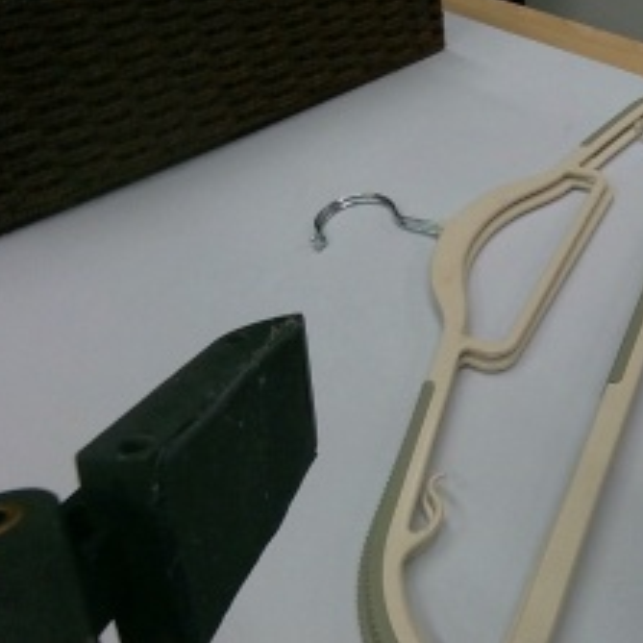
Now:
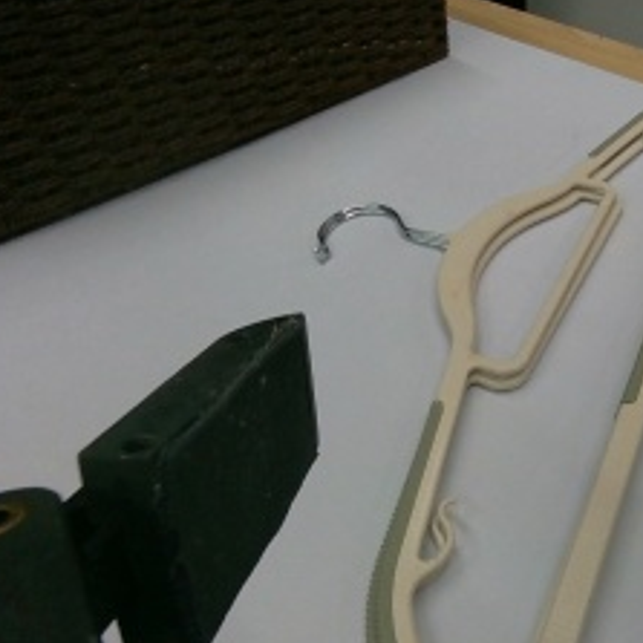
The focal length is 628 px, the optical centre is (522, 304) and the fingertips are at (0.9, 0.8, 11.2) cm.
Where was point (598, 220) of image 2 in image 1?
[589, 207]
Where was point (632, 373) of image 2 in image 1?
[618, 354]
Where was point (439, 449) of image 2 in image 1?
[430, 426]
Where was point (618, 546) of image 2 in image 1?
[601, 521]
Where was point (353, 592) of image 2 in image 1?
[345, 562]
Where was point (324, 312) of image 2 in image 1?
[319, 298]
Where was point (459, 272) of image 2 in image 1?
[452, 258]
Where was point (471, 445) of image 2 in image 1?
[461, 423]
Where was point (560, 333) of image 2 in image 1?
[550, 316]
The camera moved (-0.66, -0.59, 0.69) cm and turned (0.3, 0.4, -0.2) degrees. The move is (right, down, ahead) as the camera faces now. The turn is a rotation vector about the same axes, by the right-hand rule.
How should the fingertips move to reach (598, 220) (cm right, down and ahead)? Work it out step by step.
Same point in image 1: (589, 207)
Lens distortion: small
Corrected for the turn = (589, 207) rotated by (-0.3, -0.4, 0.2) degrees = (585, 211)
Parallax in x = 585 - 598 = -13 px
Pixels from centre = 585 - 522 = 63 px
Depth = (focal length · move right - pixels from centre · move ahead) / parallax = (628 · (-0.66) - 63 · 0.69) / (-13) = (-414.48 - 43.47) / (-13) = -457.95 / (-13) = 35.2 cm
Right of the camera = (x - centre x) · depth / focal length = (598 - 522) · 35.2 / 628 = 4.3 cm
Down from the camera = (y - centre y) · depth / focal length = (220 - 304) · 35.2 / 628 = -4.7 cm
From the fingertips = (right, down, depth) - fingertips = (4.3, -4.7, 35.2) - (0.9, 0.8, 11.2) = (3.4, -5.5, 24.0) cm
Would the fingertips close on that exact spot? no
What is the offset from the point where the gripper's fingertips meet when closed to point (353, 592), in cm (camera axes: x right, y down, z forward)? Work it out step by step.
Same point in image 1: (345, 562)
Lens distortion: small
Corrected for the turn = (345, 562) rotated by (-0.3, -0.4, 0.2) degrees = (339, 566)
Parallax in y = 566 - 592 = -26 px
Pixels from centre = 566 - 304 = 262 px
Depth = (focal length · move down - pixels from centre · move ahead) / parallax = (628 · (-0.59) - 262 · 0.69) / (-26) = (-370.52 - 180.78) / (-26) = -551.3 / (-26) = 21.2 cm
Right of the camera = (x - centre x) · depth / focal length = (353 - 522) · 21.2 / 628 = -5.7 cm
Down from the camera = (y - centre y) · depth / focal length = (592 - 304) · 21.2 / 628 = 9.7 cm
From the fingertips = (right, down, depth) - fingertips = (-5.7, 9.7, 21.2) - (0.9, 0.8, 11.2) = (-6.6, 8.9, 10.0) cm
Would the fingertips close on that exact spot? no
